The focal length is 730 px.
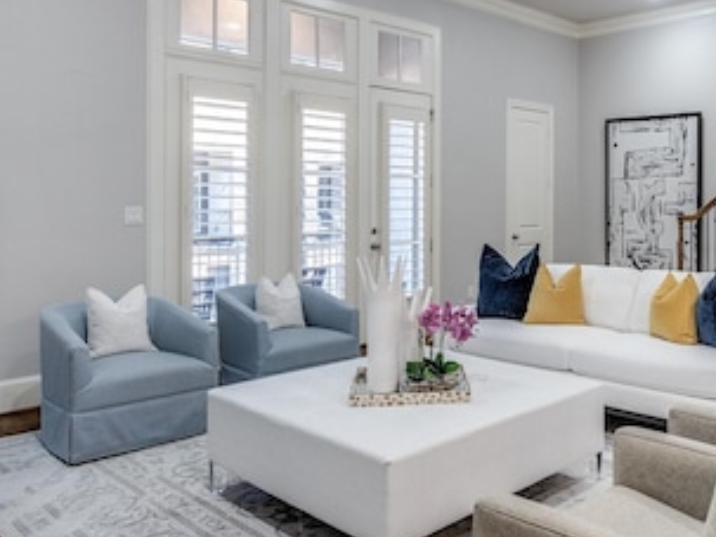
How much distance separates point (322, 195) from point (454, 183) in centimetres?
147

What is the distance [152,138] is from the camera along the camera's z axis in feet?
16.4

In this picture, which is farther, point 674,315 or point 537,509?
point 674,315

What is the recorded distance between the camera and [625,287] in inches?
171

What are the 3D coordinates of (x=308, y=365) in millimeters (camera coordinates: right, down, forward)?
(-256, 558, 4531)

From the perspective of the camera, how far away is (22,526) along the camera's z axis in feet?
10.6

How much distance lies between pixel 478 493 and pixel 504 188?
4.74m

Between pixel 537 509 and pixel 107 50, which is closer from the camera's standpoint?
pixel 537 509

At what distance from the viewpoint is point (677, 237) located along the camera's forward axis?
6.75 m

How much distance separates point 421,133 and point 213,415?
3753mm

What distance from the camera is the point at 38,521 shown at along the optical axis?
3.26m

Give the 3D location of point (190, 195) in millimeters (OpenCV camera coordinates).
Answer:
(-1065, -505, 5146)

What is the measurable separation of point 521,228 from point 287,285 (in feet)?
10.4

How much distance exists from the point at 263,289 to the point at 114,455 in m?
1.35

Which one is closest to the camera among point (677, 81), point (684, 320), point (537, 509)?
point (537, 509)

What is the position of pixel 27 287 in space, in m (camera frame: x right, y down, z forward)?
(-1.83, 0.08, 4.70)

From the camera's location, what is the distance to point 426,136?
6408 mm

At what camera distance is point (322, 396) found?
10.4ft

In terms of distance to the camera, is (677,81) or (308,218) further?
(677,81)

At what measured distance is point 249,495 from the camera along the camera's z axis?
3.35 metres

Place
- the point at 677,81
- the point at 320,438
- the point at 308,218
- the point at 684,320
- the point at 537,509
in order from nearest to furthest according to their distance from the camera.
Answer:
the point at 537,509 → the point at 320,438 → the point at 684,320 → the point at 308,218 → the point at 677,81

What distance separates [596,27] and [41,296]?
5813 millimetres

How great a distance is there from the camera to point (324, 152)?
5.76 meters
